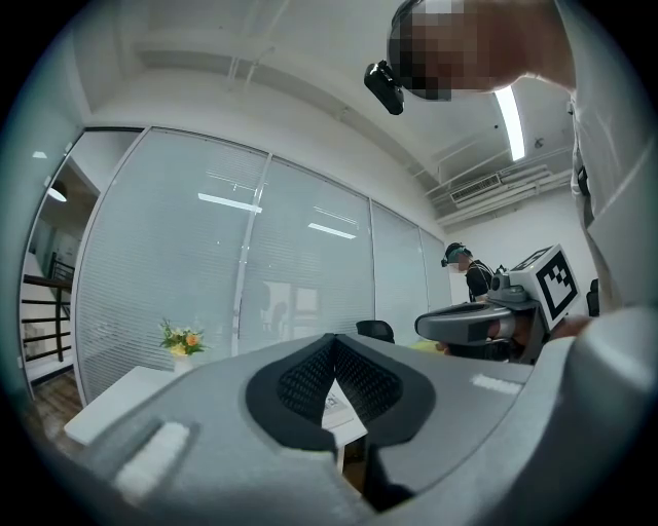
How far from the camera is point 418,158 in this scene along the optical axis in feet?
6.653

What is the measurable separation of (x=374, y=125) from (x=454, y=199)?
1.819 m

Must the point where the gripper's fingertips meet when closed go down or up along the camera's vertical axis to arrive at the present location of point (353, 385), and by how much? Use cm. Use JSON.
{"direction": "down", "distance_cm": 2.4}

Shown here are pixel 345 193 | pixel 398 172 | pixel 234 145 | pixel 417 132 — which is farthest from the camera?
pixel 398 172

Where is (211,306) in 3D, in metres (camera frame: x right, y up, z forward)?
(-0.655, -0.253, 0.710)

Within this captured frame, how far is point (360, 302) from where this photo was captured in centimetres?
127.3

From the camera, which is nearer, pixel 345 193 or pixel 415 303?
pixel 345 193

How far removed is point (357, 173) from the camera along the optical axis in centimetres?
163.1

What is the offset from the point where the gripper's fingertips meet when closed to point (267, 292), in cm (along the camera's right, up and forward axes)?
(-39.5, -14.1, 79.6)

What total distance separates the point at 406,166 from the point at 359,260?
7.382 ft

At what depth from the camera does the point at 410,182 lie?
2442 mm

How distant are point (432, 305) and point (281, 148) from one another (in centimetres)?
263.5

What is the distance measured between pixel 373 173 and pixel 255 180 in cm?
148.7

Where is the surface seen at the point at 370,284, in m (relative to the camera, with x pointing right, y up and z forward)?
(0.361, -0.212, 1.374)

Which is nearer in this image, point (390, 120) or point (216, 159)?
point (216, 159)

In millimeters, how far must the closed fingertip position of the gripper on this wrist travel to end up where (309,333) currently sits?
997

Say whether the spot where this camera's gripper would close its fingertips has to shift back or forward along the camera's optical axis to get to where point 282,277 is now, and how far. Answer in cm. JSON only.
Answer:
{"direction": "forward", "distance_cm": 86.4}

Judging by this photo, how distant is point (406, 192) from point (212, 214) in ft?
8.353

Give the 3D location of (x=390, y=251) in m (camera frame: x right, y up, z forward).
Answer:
(0.649, 0.105, 1.632)

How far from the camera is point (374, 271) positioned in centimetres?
143.1

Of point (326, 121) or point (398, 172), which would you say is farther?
point (398, 172)

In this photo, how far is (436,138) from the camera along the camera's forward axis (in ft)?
5.389

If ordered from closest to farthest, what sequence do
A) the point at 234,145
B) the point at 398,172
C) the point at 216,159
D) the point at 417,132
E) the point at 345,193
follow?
the point at 216,159 → the point at 234,145 → the point at 345,193 → the point at 417,132 → the point at 398,172

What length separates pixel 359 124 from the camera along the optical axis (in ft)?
5.858

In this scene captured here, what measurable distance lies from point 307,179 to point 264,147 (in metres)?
0.460

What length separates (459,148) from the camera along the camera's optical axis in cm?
167.3

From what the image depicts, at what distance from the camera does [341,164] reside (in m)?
1.524
